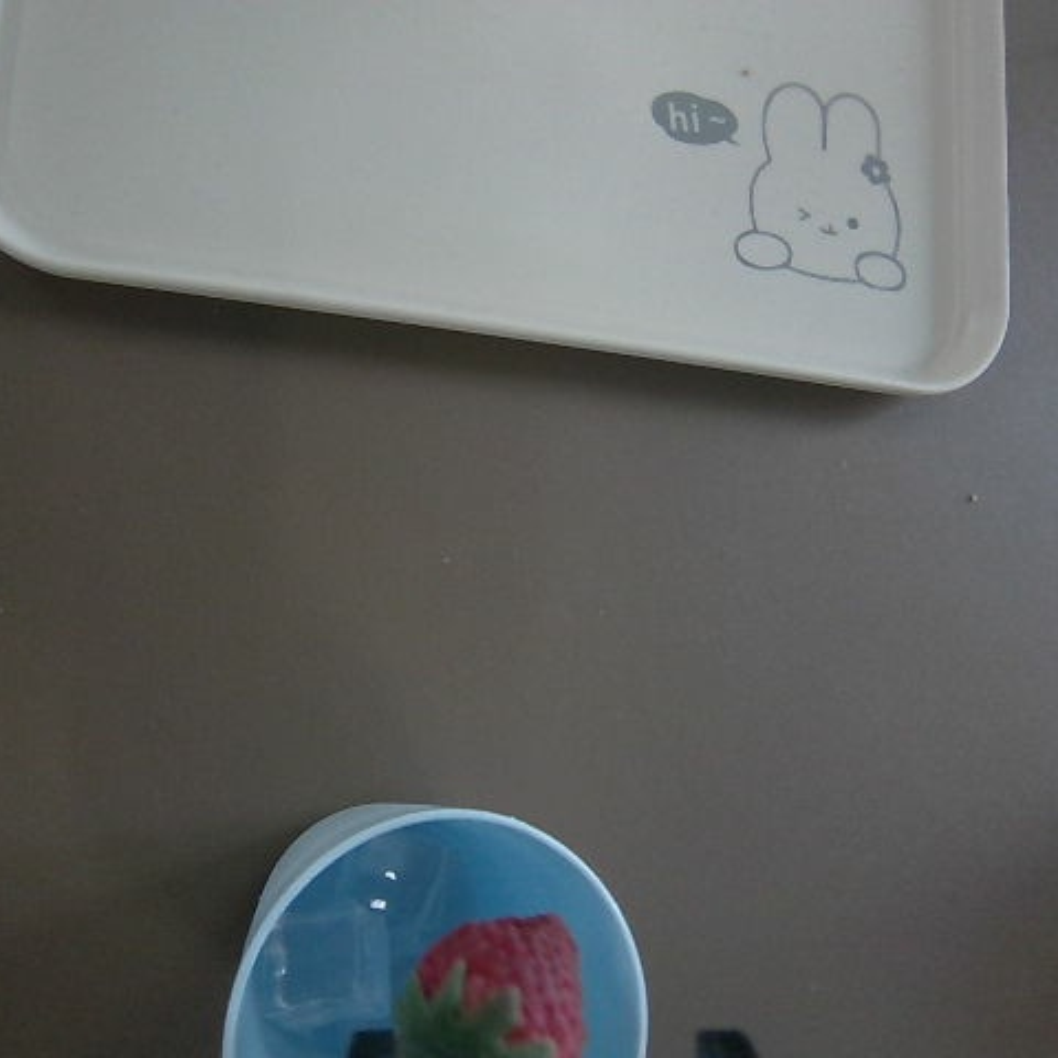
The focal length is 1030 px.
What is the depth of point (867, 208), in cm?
32.1
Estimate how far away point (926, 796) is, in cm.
30.4
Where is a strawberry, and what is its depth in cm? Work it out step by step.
Position in the image: (492, 992)
Opposite edges: (411, 986), (580, 986)
Span in the image = 580 - 411 = 169 px
Physical span ≈ 2.8 cm
Distance = focal length · physical span / span in the image = 1030 · 2.8 / 169 = 17.1 cm
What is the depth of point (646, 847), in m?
0.279
